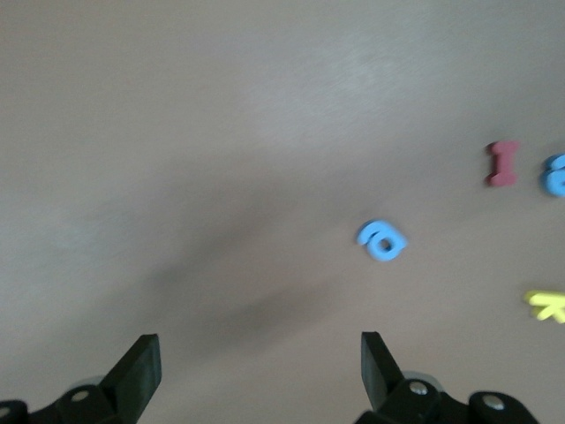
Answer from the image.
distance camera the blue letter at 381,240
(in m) 0.261 metres
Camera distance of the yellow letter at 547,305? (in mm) 267 millimetres
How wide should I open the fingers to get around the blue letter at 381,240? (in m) 0.034 metres
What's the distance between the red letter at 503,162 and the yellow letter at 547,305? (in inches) 4.8 inches
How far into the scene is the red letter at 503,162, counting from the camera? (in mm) 245 millimetres
